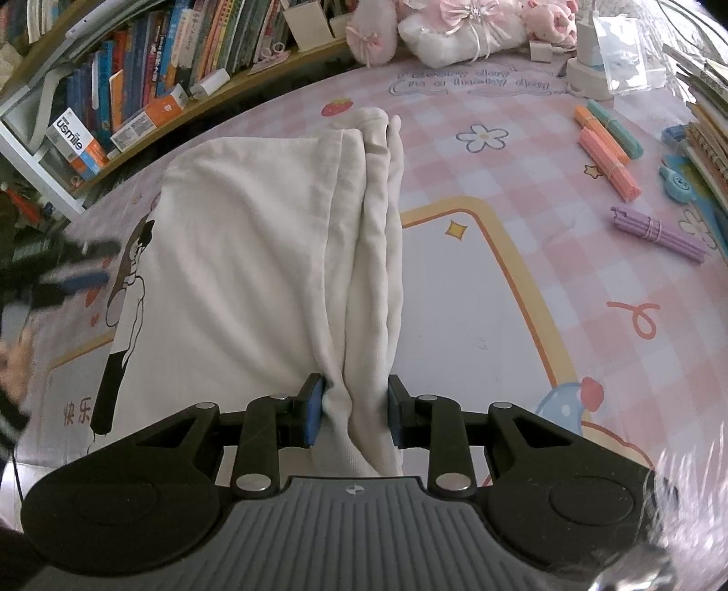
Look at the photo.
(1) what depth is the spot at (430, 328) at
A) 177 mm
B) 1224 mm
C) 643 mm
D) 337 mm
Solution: A
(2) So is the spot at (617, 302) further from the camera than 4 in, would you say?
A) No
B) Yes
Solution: B
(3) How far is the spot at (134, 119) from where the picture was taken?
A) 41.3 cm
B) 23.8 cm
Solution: A
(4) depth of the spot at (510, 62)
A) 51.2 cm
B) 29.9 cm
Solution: B
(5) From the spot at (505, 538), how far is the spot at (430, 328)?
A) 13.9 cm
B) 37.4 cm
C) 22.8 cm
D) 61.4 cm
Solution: A
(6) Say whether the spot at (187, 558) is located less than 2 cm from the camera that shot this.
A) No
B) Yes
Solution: A
